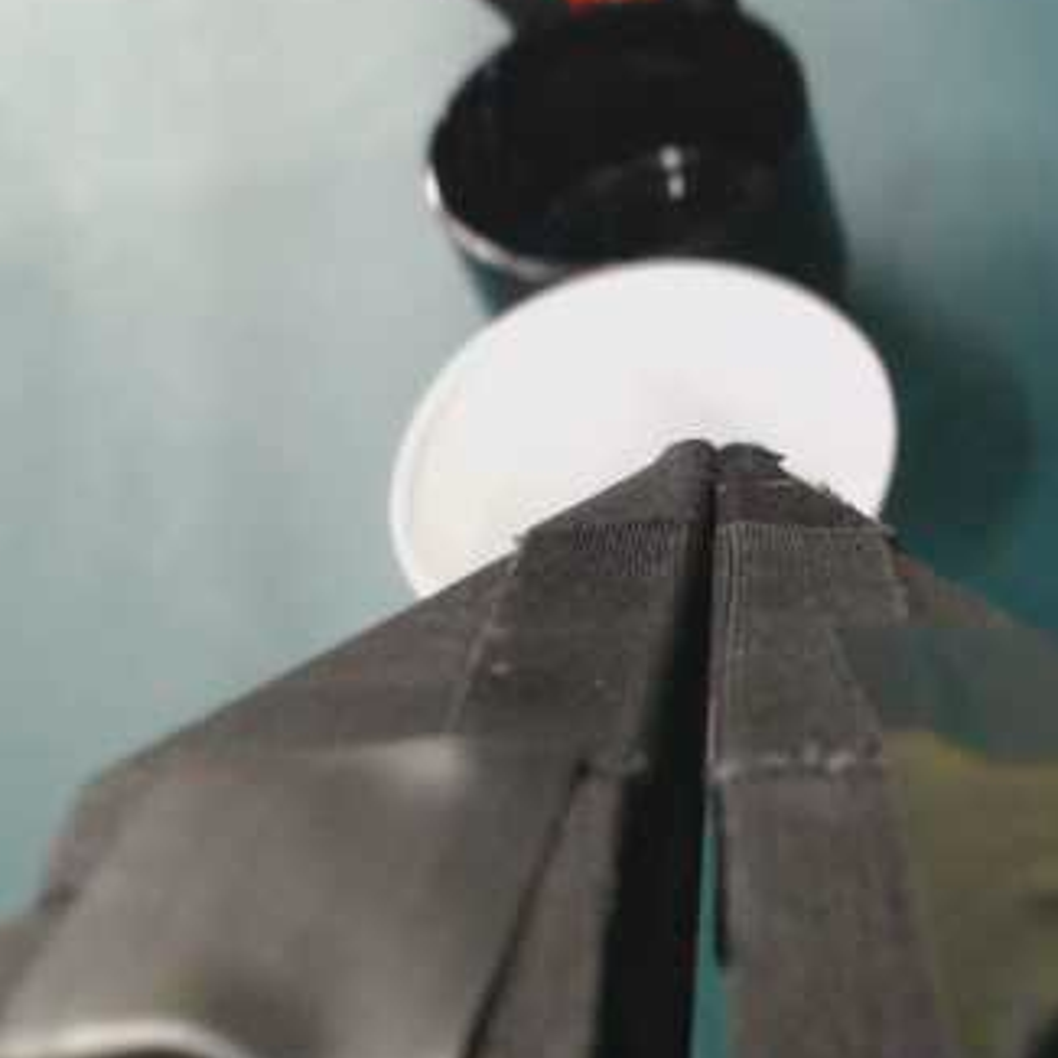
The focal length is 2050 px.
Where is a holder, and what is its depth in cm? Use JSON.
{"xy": [633, 164], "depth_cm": 42.5}
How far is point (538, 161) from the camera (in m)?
0.41
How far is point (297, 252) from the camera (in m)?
0.45
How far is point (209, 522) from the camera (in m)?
0.41
